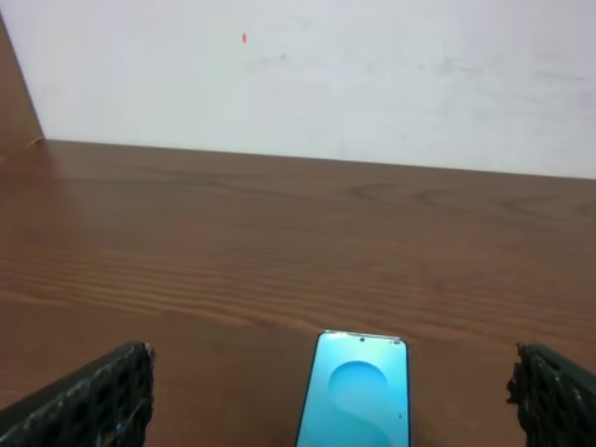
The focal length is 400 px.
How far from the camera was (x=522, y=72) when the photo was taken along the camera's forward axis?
0.51 meters

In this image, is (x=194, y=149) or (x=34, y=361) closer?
(x=34, y=361)

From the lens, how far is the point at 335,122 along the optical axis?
59.0cm

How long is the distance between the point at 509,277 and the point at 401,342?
0.488 ft

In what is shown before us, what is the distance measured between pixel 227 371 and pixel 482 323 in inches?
8.20

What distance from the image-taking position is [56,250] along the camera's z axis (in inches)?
16.83

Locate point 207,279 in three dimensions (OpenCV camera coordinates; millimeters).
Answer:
(-83, 53, 384)

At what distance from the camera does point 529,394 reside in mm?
89

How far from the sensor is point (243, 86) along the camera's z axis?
0.59m

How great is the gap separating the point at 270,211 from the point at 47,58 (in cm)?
42.1

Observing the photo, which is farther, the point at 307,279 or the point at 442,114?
the point at 442,114

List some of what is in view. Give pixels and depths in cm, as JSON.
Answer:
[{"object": "phone", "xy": [355, 399], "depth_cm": 26.5}, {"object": "white wall", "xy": [366, 75], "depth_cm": 54.8}]

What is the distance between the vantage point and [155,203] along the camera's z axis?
1.672 ft

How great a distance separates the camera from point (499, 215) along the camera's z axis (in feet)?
1.56

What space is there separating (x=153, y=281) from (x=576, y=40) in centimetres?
57.4

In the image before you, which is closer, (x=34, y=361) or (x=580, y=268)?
(x=34, y=361)

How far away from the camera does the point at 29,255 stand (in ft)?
1.38

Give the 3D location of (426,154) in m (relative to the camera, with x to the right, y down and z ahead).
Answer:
(0.193, -0.103, 0.590)
